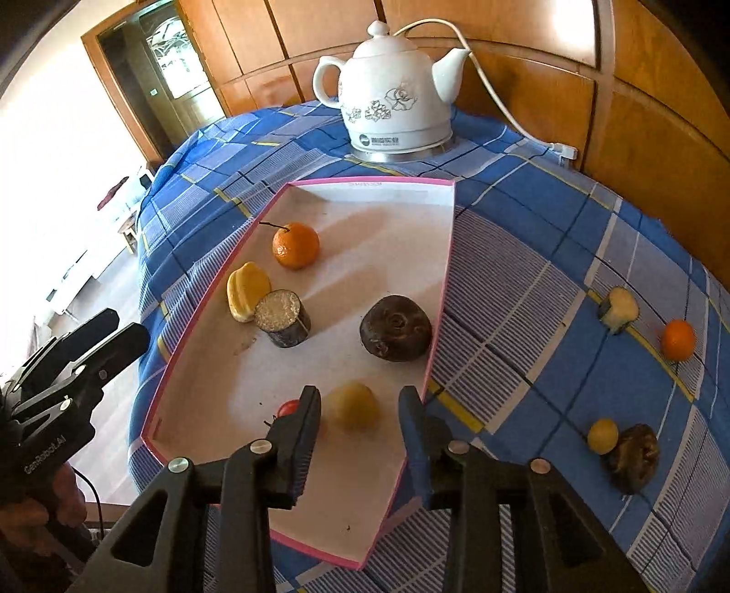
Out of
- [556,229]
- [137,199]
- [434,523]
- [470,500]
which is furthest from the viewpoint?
[137,199]

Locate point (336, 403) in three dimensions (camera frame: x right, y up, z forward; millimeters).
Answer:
(-13, -47, 150)

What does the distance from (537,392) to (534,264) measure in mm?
109

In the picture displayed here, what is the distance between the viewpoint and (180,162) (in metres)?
0.602

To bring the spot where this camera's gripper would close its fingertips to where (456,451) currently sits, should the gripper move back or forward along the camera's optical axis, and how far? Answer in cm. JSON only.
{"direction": "back", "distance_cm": 5.6}

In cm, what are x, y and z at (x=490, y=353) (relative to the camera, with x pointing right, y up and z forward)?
(8.7, -2.3, 17.2)

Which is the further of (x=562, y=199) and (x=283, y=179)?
(x=283, y=179)

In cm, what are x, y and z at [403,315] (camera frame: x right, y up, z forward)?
(2.6, 0.2, 16.7)

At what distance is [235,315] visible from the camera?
20.8cm

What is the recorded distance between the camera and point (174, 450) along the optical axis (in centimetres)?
16.9

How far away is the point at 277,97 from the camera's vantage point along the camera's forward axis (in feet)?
2.273

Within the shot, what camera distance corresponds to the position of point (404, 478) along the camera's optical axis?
14.1cm

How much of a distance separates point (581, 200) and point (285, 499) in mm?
371

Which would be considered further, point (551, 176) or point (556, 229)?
point (551, 176)

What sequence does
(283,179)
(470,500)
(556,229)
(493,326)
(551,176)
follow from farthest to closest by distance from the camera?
(283,179) > (551,176) > (556,229) > (493,326) > (470,500)

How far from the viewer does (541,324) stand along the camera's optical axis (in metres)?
0.174

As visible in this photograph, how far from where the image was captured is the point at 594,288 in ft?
0.578

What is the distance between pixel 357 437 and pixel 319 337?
0.077 metres

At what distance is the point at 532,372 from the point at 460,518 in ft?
0.471

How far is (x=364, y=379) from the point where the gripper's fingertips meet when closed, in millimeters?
47

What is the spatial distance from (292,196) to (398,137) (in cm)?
14.8

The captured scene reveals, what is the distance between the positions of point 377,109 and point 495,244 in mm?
208

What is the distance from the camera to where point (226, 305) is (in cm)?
23.3

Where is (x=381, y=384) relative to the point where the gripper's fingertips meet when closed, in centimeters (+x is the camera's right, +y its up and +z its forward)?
(1.2, -0.5, 4.3)

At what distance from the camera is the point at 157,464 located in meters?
0.165

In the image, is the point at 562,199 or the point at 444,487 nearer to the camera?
the point at 444,487

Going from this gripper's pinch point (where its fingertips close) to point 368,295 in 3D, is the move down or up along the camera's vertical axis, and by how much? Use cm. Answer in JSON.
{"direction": "up", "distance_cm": 5.4}
